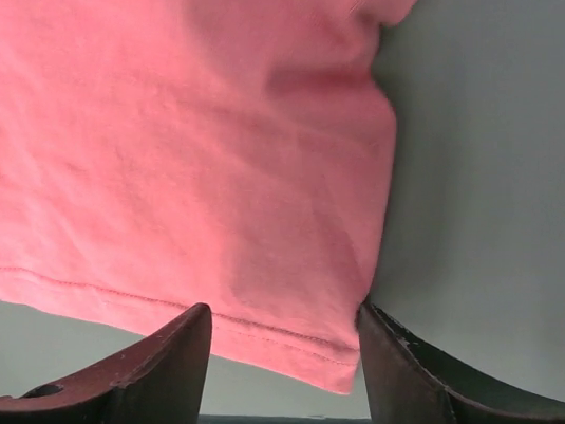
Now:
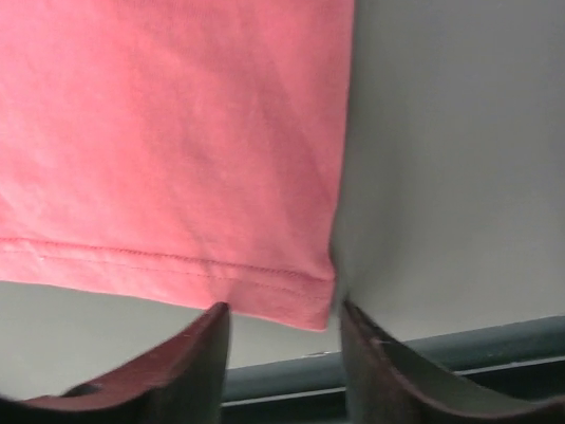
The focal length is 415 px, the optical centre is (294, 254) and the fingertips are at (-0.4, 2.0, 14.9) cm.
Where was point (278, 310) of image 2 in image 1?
[307, 371]
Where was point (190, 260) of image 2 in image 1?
[233, 320]
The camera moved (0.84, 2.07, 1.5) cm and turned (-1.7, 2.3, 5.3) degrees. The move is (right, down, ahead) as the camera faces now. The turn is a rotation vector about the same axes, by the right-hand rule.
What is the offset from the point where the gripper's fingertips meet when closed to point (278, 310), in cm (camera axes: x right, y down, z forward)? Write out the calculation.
In image 1: (307, 371)
Lens distortion: small
Corrected for the turn = (307, 371) rotated by (1.7, -2.3, -5.3) degrees = (300, 357)
Disparity in y = 357 - 310 = 47 px
Pixels from centre = 357 - 254 = 103 px
Depth = (focal length * move down - pixels from centre * move ahead) / disparity = (415 * 2.07 - 103 * 1.5) / 47 = (859.05 - 154.5) / 47 = 704.55 / 47 = 15.0 cm
Right of the camera = (x - centre x) * depth / focal length = (278 - 294) * 15.0 / 415 = -0.6 cm
Down from the camera = (y - centre y) * depth / focal length = (310 - 254) * 15.0 / 415 = 2.0 cm
Offset = (right, down, depth) - fingertips = (-0.6, 2.0, 15.0) - (-0.4, 2.0, 14.9) = (-0.2, 0.0, 0.1) cm
Would closing now pinch that exact spot? yes
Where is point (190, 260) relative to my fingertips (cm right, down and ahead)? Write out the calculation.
In image 1: (233, 320)
Lens distortion: small
Corrected for the turn = (233, 320) rotated by (1.7, -2.3, -5.3) degrees = (222, 314)
Disparity in y = 314 - 260 = 54 px
Pixels from centre = 314 - 254 = 60 px
Depth = (focal length * move down - pixels from centre * move ahead) / disparity = (415 * 2.07 - 60 * 1.5) / 54 = (859.05 - 90) / 54 = 769.05 / 54 = 14.2 cm
Right of the camera = (x - centre x) * depth / focal length = (190 - 294) * 14.2 / 415 = -3.6 cm
Down from the camera = (y - centre y) * depth / focal length = (260 - 254) * 14.2 / 415 = 0.2 cm
Offset = (right, down, depth) - fingertips = (-3.6, 0.2, 14.2) - (-0.4, 2.0, 14.9) = (-3.2, -1.8, -0.7) cm
Would closing now pinch that exact spot? maybe
